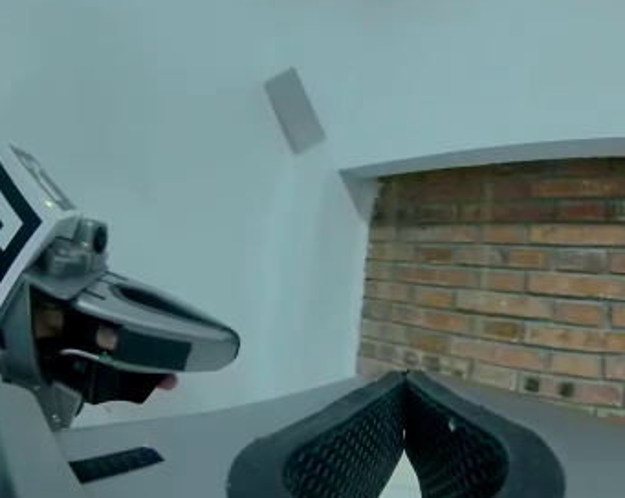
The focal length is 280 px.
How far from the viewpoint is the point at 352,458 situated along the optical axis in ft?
0.25

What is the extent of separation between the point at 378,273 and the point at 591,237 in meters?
0.58

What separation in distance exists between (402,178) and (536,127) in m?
0.43

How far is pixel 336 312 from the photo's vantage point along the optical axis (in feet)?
2.61

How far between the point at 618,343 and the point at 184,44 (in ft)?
4.06

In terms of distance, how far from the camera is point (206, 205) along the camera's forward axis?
0.71 m

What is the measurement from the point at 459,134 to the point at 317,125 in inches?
15.49

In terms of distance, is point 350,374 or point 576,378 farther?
point 350,374

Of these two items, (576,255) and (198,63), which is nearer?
(576,255)

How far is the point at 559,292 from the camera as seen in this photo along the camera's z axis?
0.44m

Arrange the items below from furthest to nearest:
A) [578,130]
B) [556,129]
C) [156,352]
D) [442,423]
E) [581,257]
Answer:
[581,257] > [556,129] > [578,130] > [156,352] > [442,423]

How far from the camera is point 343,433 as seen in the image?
0.237 feet

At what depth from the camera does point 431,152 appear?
571 mm

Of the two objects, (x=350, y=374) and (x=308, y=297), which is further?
(x=350, y=374)

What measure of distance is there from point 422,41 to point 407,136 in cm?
32.0

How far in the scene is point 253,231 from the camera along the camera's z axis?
800mm

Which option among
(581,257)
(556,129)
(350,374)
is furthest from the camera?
(350,374)

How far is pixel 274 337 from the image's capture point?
81.0cm

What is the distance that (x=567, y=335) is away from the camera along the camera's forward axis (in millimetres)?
412

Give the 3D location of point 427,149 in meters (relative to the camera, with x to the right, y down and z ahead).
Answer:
(0.258, -0.236, 0.578)

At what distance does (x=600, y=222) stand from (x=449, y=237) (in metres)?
0.37

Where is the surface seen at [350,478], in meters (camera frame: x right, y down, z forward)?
(0.007, 0.074, 0.075)

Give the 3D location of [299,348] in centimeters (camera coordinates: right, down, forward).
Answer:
(-4.1, 26.1, 72.6)
